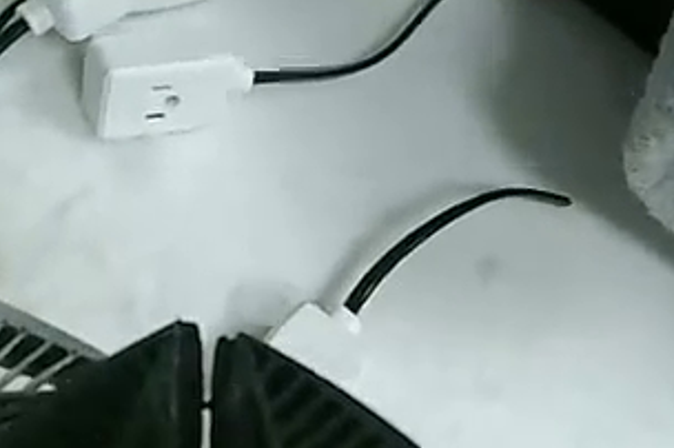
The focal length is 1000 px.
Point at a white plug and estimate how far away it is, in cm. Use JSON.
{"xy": [151, 80], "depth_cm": 31.6}
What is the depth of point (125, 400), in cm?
11.6
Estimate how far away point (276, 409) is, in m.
0.12
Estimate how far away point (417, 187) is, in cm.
34.4
